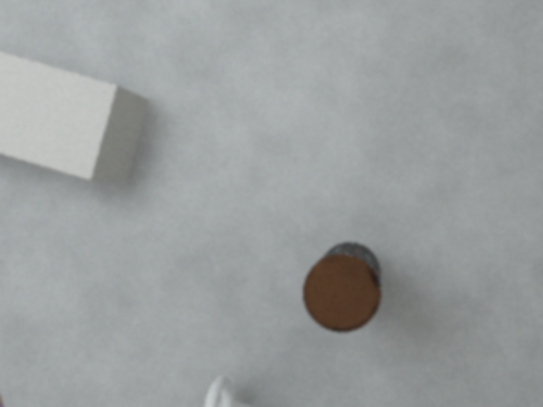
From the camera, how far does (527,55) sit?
0.519m

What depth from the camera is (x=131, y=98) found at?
0.537m

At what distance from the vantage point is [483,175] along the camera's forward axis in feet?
1.725

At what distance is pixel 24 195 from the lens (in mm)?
596

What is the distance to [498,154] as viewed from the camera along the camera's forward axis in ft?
1.717

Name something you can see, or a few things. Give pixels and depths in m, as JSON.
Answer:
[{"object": "box", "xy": [33, 112], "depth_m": 0.518}, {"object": "can", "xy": [343, 288], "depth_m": 0.413}]

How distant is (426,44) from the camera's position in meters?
0.534
